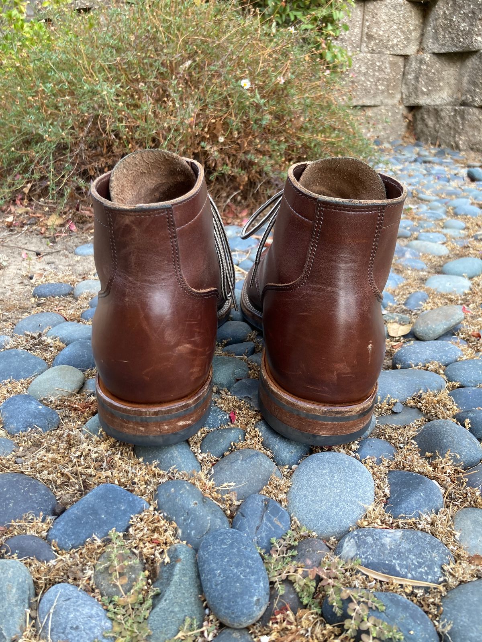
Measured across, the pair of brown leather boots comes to eighteen centimetres.
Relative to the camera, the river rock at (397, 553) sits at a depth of thirty-eight centimetres.
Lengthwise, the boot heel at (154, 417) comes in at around seven centimetres.
